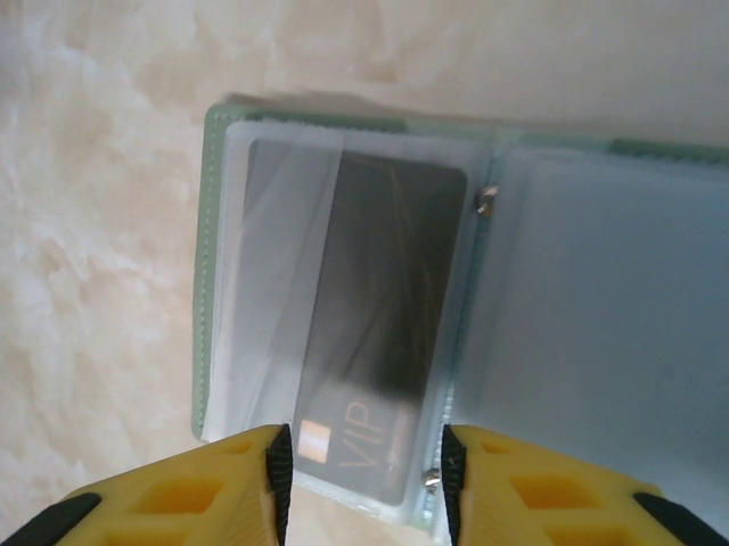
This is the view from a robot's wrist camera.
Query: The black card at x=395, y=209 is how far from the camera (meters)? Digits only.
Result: 0.101
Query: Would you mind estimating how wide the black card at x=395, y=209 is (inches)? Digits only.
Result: 1.2
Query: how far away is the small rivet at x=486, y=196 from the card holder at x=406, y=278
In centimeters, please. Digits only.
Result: 2.5
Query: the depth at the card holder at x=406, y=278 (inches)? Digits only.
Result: 4.1
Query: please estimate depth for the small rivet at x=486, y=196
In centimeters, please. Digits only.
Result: 9.7
